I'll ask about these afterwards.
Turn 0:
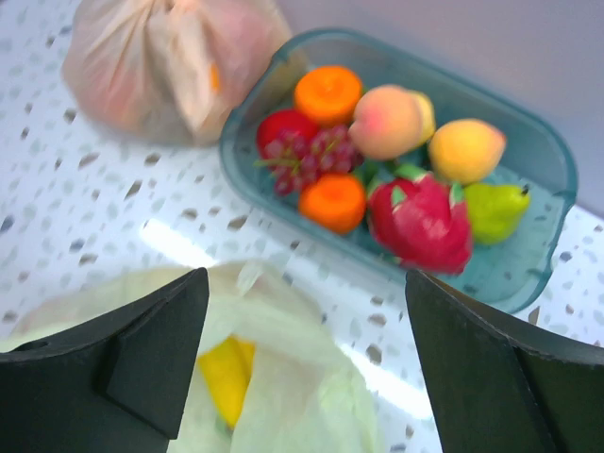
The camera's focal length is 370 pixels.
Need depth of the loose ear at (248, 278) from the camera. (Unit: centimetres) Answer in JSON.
{"result_cm": 29.2}
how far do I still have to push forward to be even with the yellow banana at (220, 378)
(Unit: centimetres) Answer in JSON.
{"result_cm": 2.4}
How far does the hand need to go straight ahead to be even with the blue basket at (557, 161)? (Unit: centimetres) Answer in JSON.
{"result_cm": 23.9}
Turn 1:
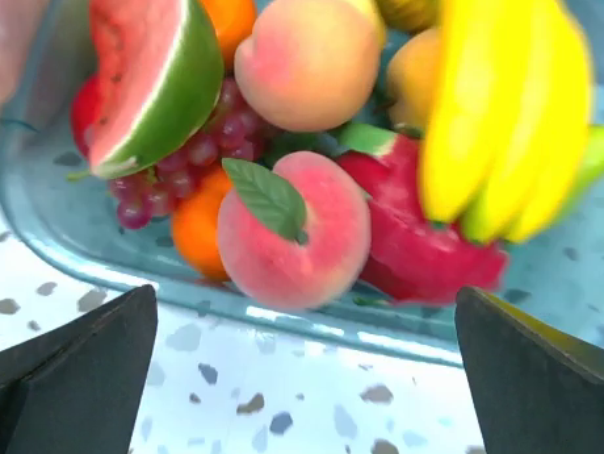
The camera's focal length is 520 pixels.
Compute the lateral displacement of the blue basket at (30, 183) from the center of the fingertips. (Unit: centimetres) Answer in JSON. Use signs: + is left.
{"left_cm": 15.0}
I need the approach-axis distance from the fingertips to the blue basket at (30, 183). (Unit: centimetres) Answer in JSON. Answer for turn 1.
{"result_cm": 11.8}
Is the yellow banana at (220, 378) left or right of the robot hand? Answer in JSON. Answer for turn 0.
{"result": "left"}
